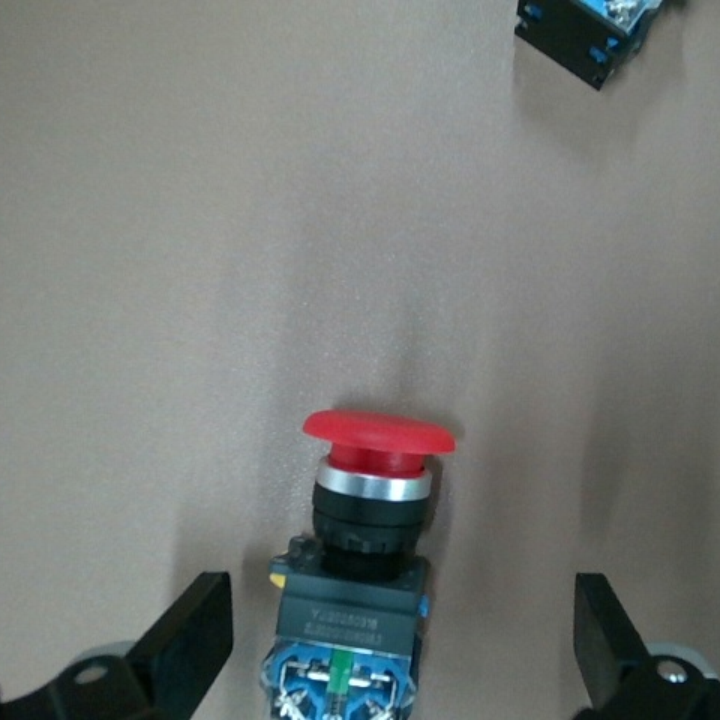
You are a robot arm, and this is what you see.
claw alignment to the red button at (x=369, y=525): left 8 mm; up 24 mm
